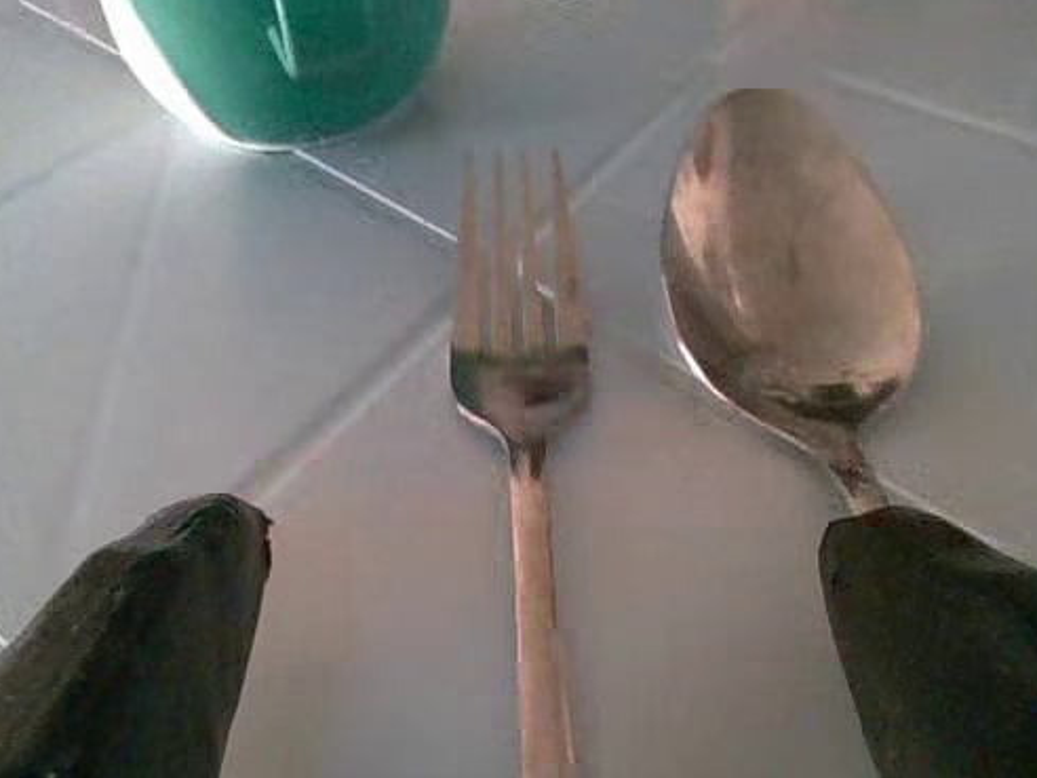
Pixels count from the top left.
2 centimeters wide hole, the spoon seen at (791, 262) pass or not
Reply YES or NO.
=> NO.
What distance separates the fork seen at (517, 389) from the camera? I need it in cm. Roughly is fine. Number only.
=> 14
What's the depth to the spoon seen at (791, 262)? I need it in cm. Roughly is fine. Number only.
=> 13
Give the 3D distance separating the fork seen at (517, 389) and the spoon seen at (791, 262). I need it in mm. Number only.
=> 47
